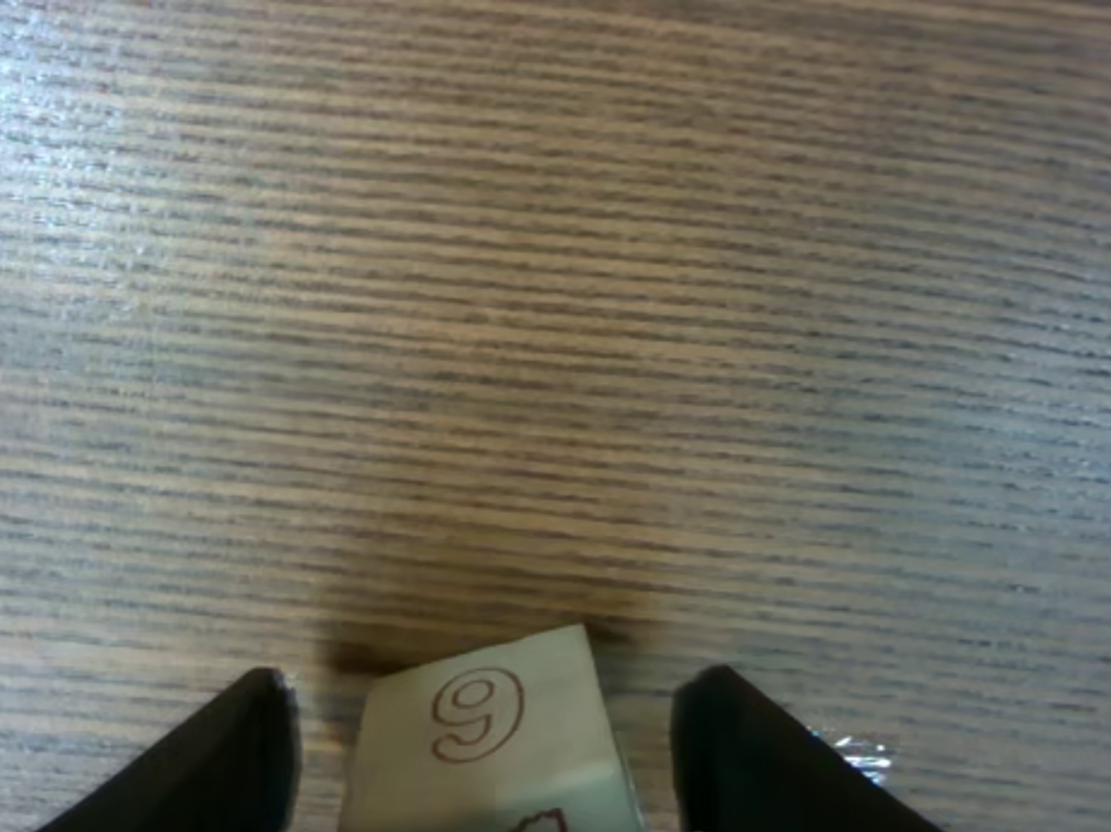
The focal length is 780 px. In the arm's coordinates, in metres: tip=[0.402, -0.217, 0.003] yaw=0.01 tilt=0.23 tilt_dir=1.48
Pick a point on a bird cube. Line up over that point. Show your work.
Bird cube: pixel (486, 785)
Going straight down, the gripper lands at: (491, 710)
Offset right in the image: about -0.001 m
Offset up in the image: about 0.001 m
Image right, in the arm's axes = (cos(yaw), sin(yaw)) = (cos(0.01), sin(0.01)) = (1.000, 0.010)
Image up, in the arm's axes = (-sin(yaw), cos(yaw)) = (-0.010, 1.000)
Move = offset right * image right + offset up * image up = -0.001 * (1.000, 0.010) + 0.001 * (-0.010, 1.000) = (-0.001, 0.001) m
Target = tip + move = (0.402, -0.217) + (-0.001, 0.001) = (0.401, -0.216) m
Length of the move = sqrt((-0.001)^2 + 0.001^2) = 0.001 m
Lined up to begin with (within 0.02 m)? 0.001 < 0.02, so yes
